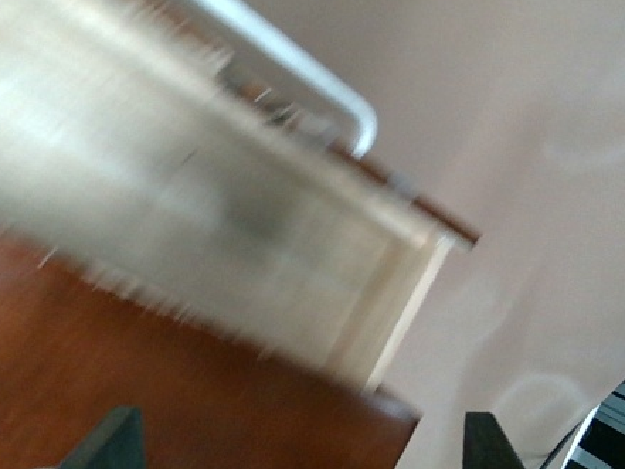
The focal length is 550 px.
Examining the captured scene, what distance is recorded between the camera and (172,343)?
0.247m

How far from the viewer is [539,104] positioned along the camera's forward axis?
1.913 ft

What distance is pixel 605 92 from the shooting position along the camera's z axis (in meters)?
0.621

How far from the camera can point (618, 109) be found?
634mm

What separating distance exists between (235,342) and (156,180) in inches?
5.56

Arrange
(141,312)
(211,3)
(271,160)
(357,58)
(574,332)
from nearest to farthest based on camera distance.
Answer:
(141,312) < (211,3) < (271,160) < (357,58) < (574,332)

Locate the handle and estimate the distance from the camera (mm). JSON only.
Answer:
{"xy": [250, 33], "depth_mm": 340}

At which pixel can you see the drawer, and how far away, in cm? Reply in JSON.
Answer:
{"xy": [150, 189], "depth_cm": 35.3}

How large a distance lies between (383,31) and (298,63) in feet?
0.596

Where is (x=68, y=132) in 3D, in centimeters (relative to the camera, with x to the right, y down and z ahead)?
(-14.3, -6.0, 32.5)

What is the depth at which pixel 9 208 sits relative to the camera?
0.318 m

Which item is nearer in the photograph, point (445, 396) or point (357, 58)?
point (357, 58)

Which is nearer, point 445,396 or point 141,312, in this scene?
point 141,312

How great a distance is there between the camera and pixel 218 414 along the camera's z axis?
0.861 ft

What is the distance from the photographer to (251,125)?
353mm

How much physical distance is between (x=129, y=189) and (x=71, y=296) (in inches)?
5.26

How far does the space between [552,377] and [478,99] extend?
14.21 inches

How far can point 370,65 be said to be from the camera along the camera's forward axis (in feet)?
1.619

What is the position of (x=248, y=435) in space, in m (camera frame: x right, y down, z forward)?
(-0.032, 0.101, 0.271)
